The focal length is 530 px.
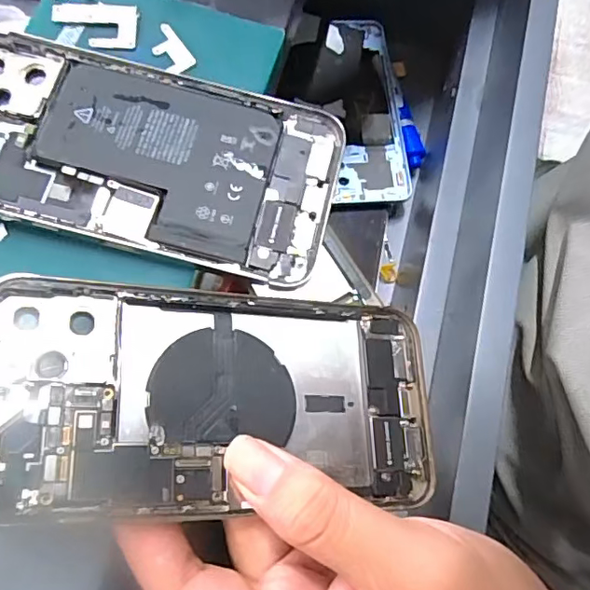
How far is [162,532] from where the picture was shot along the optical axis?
0.162 metres

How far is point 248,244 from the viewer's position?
0.201 m

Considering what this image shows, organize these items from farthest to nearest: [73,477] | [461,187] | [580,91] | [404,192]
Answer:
[580,91]
[404,192]
[461,187]
[73,477]

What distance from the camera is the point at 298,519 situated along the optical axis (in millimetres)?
157

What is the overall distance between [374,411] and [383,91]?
1.070ft

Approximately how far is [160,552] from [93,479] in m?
0.030

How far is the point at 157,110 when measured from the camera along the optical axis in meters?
0.213

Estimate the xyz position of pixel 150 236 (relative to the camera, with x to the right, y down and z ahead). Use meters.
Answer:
(-0.054, -0.022, 0.196)

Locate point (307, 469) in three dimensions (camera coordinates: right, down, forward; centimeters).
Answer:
(0.4, 5.7, 17.2)

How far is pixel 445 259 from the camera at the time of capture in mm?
338

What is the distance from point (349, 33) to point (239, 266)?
12.80 inches

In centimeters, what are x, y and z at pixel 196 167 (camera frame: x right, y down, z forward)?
(-3.9, -5.0, 20.8)

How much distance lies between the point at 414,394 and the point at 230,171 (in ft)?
0.372

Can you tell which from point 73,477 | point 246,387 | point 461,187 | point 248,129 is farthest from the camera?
point 461,187

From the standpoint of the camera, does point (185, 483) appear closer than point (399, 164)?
Yes

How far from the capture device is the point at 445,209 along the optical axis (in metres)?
0.354

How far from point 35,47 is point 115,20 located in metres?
0.036

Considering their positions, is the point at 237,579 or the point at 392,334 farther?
the point at 392,334

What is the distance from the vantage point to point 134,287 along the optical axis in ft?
0.601

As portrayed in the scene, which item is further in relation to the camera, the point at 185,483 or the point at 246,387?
the point at 246,387

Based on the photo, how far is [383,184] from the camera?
415 millimetres

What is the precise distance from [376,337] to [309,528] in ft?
0.274

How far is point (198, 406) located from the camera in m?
0.183
